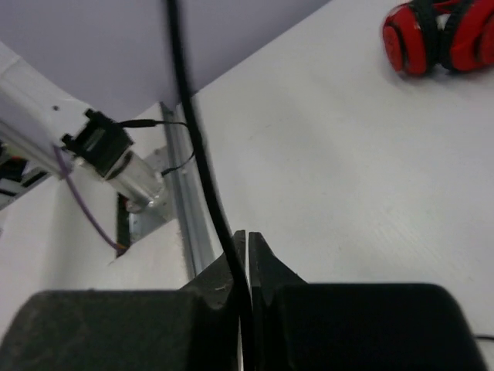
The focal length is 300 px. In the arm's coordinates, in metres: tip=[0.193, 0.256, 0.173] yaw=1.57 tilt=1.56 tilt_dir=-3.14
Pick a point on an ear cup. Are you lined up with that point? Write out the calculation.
Ear cup: at (450, 30)
Where the gripper would land if it went straight down: (341, 332)
Gap right in the picture ≈ 0.199 m
Gap up in the picture ≈ 0.272 m
Picture right, in the arm's axes = (cos(yaw), sin(yaw)) = (cos(1.57), sin(1.57)) = (0.001, 1.000)
Picture up, in the arm's axes = (-sin(yaw), cos(yaw)) = (-1.000, 0.001)
Move = gap right × picture right + gap up × picture up = 0.199 × (0.001, 1.000) + 0.272 × (-1.000, 0.001) = (-0.272, 0.199) m
Goal = tip + move = (0.193, 0.256) + (-0.272, 0.199) = (-0.079, 0.455) m
Distance to move = √((-0.272)² + 0.199²) = 0.337 m
Lined up (within 0.02 m)? 0.337 ≥ 0.02, so no
